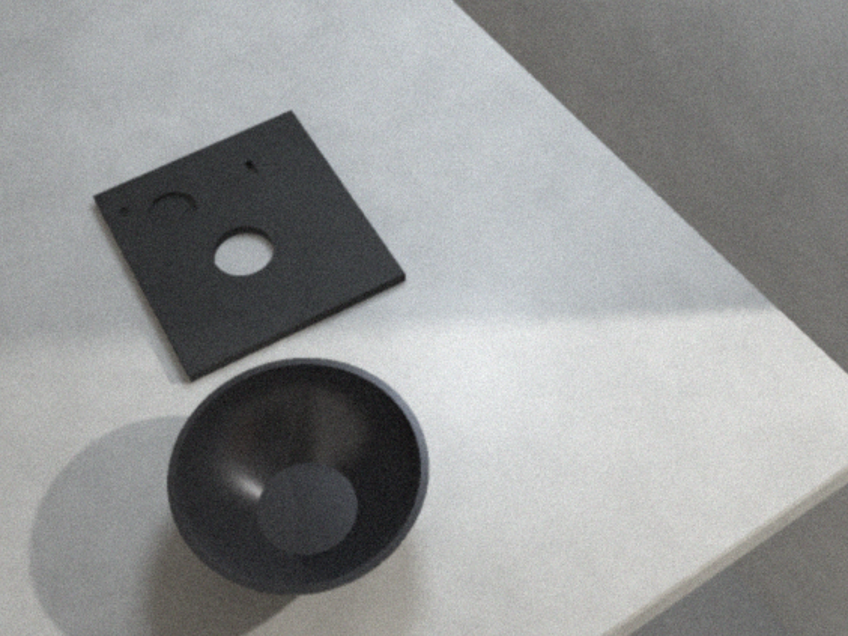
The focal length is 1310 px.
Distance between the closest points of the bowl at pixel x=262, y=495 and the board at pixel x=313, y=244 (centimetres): 5.9
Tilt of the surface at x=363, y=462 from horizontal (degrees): 43
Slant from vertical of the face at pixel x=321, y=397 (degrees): 37
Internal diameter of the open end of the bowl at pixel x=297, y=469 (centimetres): 14.0
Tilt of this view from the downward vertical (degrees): 34
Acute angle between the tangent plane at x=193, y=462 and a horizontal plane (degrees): 60
